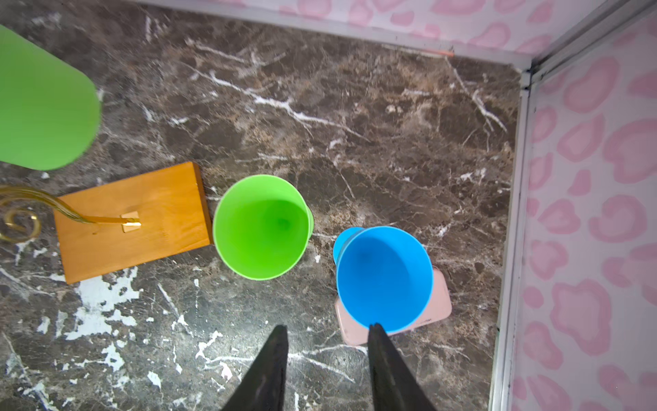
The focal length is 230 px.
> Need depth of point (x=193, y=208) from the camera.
Depth: 34.0 cm.
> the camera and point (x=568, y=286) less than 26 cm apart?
No.
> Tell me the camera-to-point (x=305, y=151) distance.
Around 36.8 cm.
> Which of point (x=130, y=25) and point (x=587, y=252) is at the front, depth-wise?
Point (x=587, y=252), by the look of it.
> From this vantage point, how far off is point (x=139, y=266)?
I'd estimate 35.4 cm.
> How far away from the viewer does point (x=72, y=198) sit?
The camera is 33.8 cm from point (x=72, y=198).
